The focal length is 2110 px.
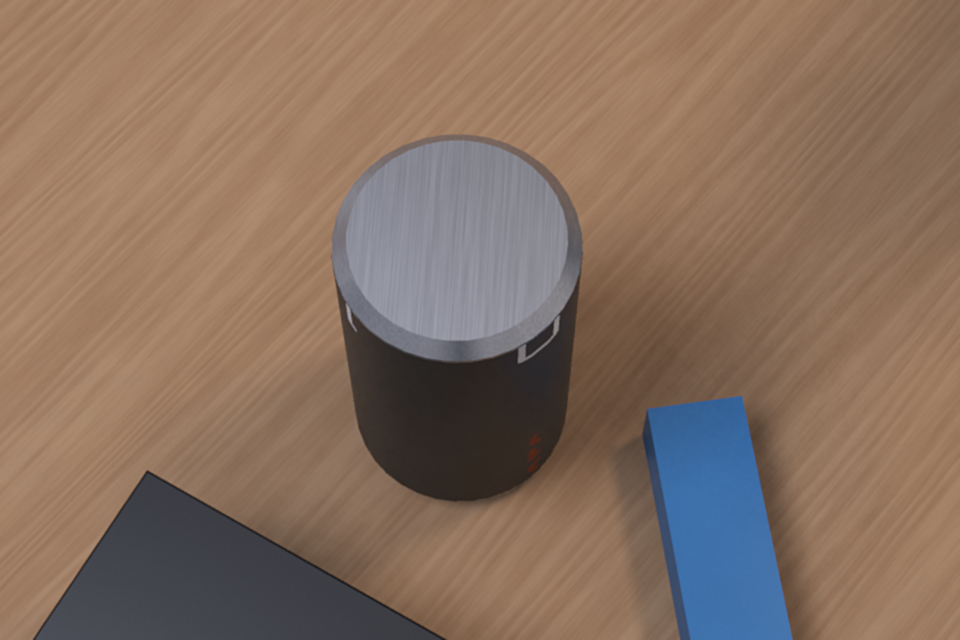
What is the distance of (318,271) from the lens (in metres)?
0.682

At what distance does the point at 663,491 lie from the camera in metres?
0.628

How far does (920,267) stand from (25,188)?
0.293 meters

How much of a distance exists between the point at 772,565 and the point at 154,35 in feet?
0.907

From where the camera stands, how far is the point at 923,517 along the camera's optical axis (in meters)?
0.648

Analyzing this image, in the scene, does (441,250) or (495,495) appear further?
(495,495)

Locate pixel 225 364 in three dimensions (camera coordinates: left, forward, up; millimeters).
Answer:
(81, 669, -14)

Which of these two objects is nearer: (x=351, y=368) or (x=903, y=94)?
(x=351, y=368)

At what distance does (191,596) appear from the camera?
0.561 m

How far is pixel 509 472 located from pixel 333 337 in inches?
3.14

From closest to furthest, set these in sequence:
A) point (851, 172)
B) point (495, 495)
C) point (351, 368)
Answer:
point (351, 368) < point (495, 495) < point (851, 172)

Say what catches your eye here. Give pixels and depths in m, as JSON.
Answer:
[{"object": "can", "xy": [458, 313], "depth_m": 0.543}]

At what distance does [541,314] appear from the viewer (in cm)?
54.4

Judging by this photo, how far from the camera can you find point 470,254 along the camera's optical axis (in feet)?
1.802

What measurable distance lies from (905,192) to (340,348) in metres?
0.192

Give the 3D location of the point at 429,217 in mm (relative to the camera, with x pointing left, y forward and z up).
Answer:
(13, 553, 27)

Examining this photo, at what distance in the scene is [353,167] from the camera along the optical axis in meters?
0.696

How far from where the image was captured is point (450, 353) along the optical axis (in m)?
0.541
